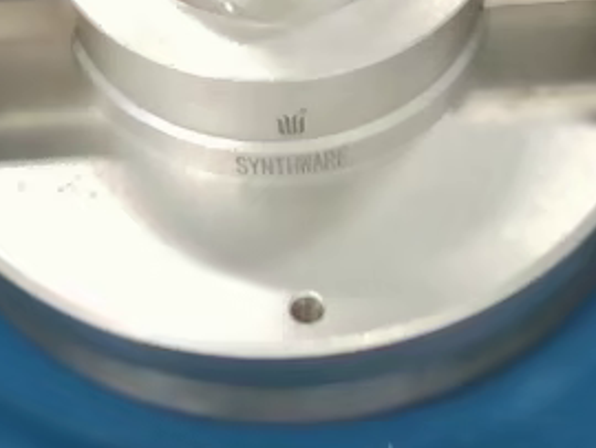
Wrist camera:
Camera distance of point 239,47? (Unit: cm) Round it. Return JSON.
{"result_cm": 22}
Could you estimate how far point 550,241 is from the camera? (Unit: cm) Round it. Return JSON.
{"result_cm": 24}
Find the depth of point 347,109. (Unit: cm) Round it. Return JSON.
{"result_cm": 23}
Find the distance between point 347,109 and point 418,358. (Unit: cm) Round it. Return JSON.
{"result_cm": 5}
I'd like the distance from the camera to point 62,104. (Unit: cm) Round it. Return JSON.
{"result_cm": 25}
How far from point 416,140 is point 62,104? (Unit: cm) Round it. Return JSON.
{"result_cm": 7}
Compute the norm of the vector from point 239,47 to point 168,221. (Unit: cm) Round it. Return JSON.
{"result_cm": 4}
Looking at this photo, what's the depth of point 168,221? (Unit: cm) Round it. Return JSON.
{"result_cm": 24}
